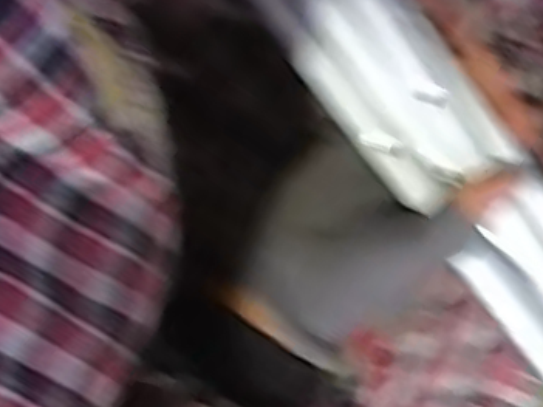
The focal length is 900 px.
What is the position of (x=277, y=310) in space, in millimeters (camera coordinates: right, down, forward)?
(4, 45, 387)

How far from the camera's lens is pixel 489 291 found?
0.380 meters

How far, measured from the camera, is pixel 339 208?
0.394 metres

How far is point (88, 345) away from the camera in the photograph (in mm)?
282

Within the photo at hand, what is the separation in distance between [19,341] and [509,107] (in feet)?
0.781

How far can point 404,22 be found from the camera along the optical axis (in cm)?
41.1

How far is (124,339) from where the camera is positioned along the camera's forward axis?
0.300 meters

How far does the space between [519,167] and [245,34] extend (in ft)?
0.514

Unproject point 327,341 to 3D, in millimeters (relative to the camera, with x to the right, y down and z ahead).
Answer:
(25, 58, 383)

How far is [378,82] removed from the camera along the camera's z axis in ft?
1.341

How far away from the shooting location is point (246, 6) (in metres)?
0.442

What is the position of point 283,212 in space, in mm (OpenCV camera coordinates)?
(7, 4, 397)

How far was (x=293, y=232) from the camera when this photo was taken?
391 millimetres

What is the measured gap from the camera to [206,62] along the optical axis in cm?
46.8
